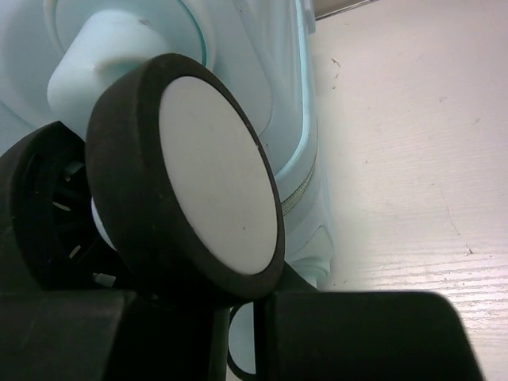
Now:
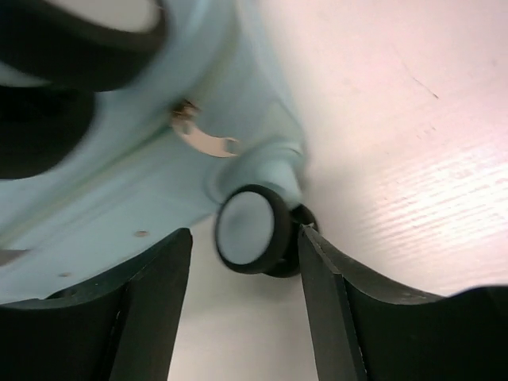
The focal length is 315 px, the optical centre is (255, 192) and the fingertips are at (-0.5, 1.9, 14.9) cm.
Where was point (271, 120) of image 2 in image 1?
[313, 242]
